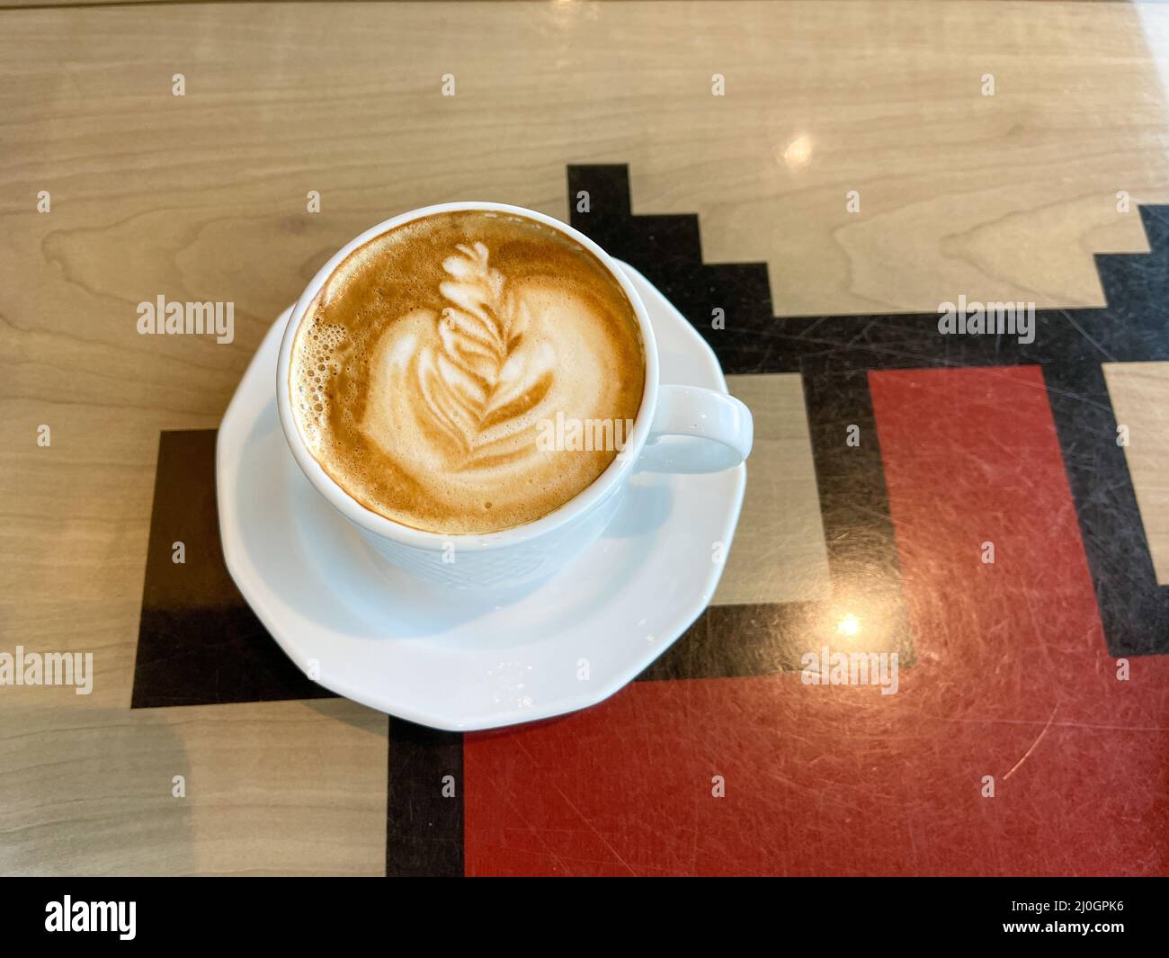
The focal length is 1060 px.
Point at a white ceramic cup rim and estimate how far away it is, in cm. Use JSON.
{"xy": [466, 538], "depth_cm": 25.9}
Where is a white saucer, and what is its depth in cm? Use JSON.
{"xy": [472, 628], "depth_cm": 30.1}
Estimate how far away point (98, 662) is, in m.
0.330
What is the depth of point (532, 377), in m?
0.284
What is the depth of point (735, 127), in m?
0.407
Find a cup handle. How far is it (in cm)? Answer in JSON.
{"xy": [698, 425], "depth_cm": 27.1}
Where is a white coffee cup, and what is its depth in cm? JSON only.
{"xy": [577, 511], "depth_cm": 26.3}
